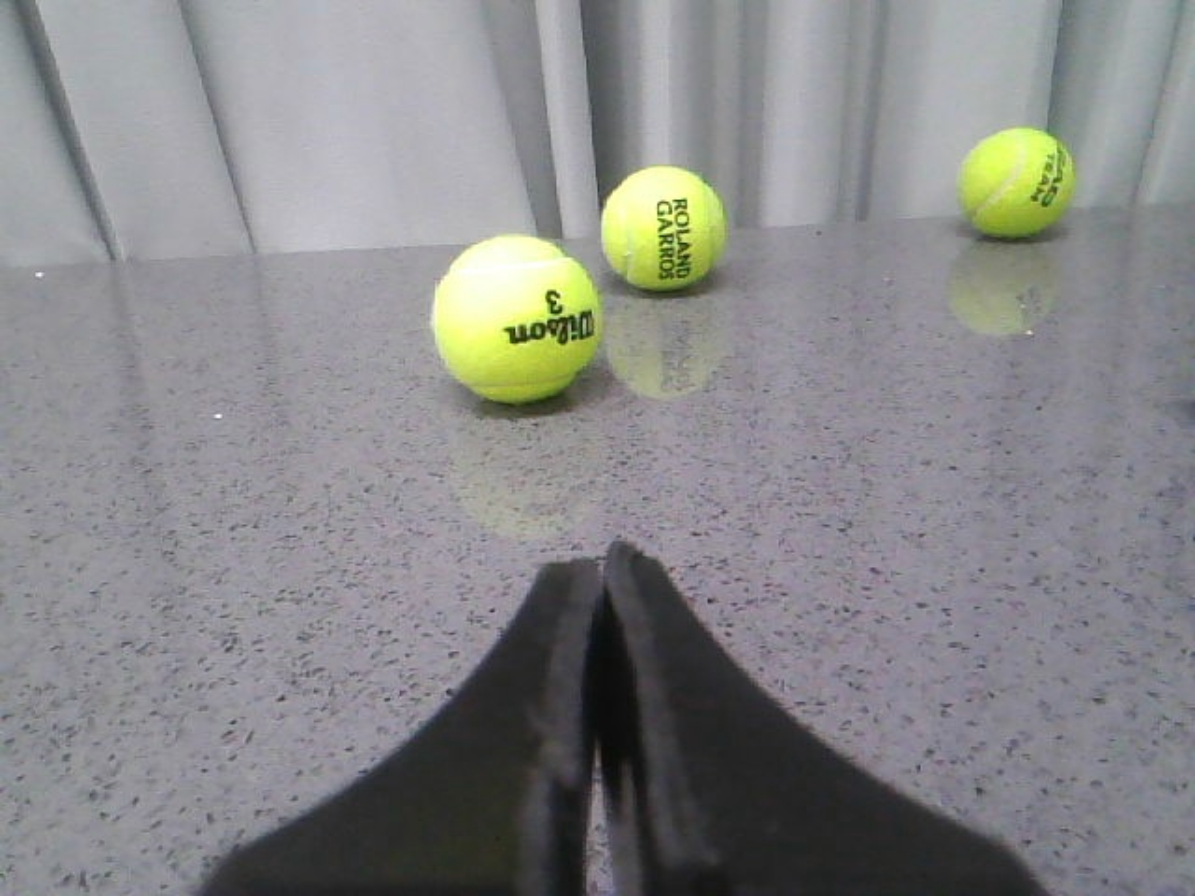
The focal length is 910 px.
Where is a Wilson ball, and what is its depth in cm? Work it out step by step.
Position in the image: (516, 307)
Edges: (460, 382), (568, 256)
Size in pixels = √((568 − 460)² + (382 − 256)²) = 166 px
Physical size ≈ 6.6 cm
Distance = focal length × physical size / size in pixels = 910 × 6.6 / 166 = 36.2 cm
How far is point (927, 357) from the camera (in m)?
0.41
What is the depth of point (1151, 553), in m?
0.27
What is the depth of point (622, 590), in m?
0.11
